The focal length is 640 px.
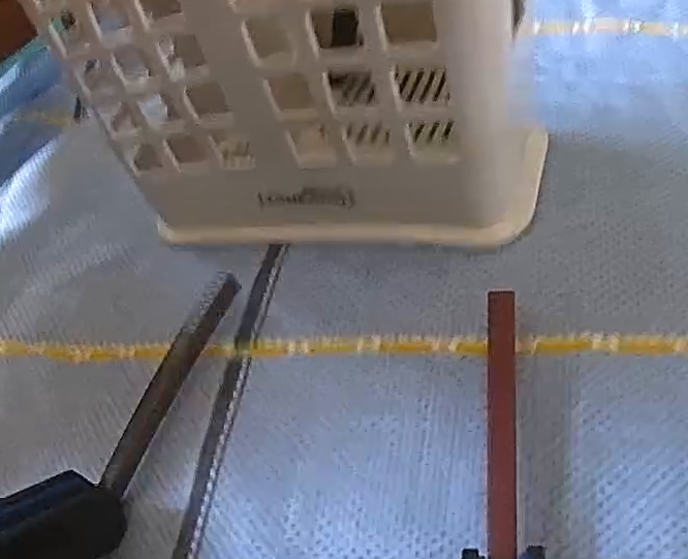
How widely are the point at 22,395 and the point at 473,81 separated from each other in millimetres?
169

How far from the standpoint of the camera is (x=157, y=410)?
0.559 ft

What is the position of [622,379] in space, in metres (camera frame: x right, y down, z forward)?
(0.065, 0.022, 0.138)

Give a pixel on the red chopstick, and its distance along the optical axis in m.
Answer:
(502,421), 0.133 m

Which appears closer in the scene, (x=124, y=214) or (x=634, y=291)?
(x=634, y=291)

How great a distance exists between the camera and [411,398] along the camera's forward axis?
0.15 meters

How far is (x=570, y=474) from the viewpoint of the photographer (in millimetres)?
127

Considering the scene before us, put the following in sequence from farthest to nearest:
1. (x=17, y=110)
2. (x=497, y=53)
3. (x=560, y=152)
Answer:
(x=17, y=110) > (x=560, y=152) > (x=497, y=53)

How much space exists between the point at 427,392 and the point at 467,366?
0.039 ft

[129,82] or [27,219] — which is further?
[27,219]

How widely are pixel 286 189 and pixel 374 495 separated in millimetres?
94

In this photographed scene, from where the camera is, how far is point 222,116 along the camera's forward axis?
6.86 inches

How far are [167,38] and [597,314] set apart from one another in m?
0.13

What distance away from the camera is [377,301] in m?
0.18

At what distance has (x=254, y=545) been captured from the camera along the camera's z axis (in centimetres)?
14.0

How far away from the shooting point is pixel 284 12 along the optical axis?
140mm

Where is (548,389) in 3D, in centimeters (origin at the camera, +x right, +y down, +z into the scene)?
(4.8, 2.5, 14.3)

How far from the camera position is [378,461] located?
14.4 centimetres
